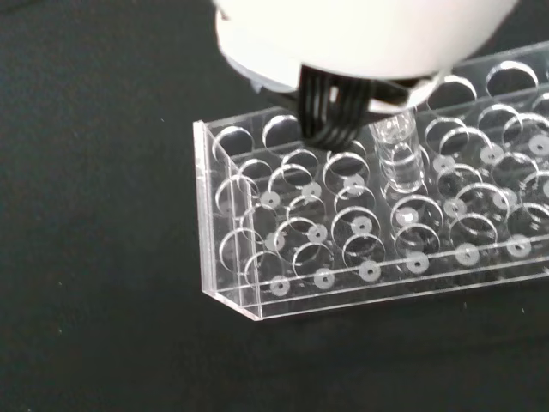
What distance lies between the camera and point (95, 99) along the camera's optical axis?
0.353 m

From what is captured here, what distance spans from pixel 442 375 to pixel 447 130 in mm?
126

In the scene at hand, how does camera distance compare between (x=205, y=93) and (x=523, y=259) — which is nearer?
(x=523, y=259)

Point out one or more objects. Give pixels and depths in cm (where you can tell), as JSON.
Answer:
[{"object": "clear test tube", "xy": [400, 156]}, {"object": "rack", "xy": [343, 253], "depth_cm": 27.2}]

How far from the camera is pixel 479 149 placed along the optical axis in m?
0.274

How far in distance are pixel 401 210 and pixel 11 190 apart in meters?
0.248

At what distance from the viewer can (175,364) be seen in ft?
0.912

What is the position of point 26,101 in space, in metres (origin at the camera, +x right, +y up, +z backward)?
(-0.174, 0.073, -0.367)

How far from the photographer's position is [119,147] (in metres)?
0.335

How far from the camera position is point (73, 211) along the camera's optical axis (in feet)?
1.071

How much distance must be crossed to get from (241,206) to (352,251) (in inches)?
2.44

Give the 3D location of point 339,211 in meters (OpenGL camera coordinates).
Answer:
(0.033, -0.003, -0.278)

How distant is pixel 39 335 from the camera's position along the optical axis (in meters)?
0.303

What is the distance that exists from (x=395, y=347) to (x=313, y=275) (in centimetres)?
5.2

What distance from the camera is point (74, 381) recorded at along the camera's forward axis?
28.8 cm

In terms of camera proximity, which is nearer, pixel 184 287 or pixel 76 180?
pixel 184 287

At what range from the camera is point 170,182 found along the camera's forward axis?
31.7 cm

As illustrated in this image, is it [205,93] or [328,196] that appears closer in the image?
[328,196]
